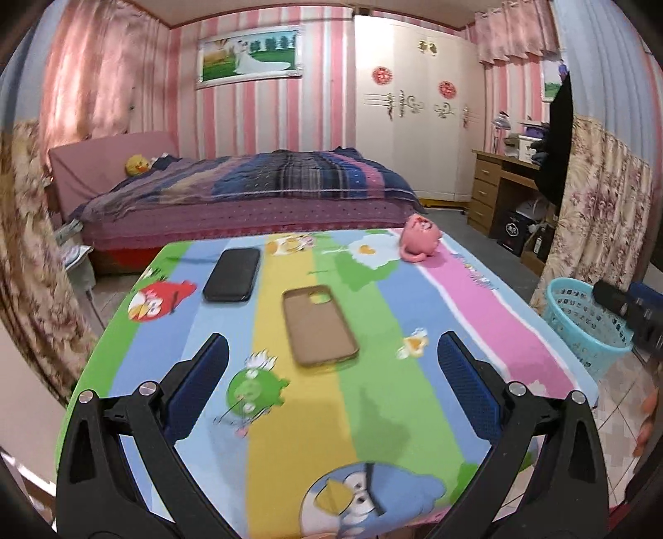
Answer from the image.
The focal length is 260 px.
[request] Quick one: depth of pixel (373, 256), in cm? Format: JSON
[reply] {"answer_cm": 50.0}
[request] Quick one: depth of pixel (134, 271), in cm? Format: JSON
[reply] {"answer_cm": 124.0}
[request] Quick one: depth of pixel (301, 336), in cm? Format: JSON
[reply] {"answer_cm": 30.8}
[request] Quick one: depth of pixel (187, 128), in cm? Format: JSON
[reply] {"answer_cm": 251.2}
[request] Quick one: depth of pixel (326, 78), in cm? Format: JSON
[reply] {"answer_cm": 246.6}
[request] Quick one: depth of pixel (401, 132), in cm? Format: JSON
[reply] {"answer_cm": 230.9}
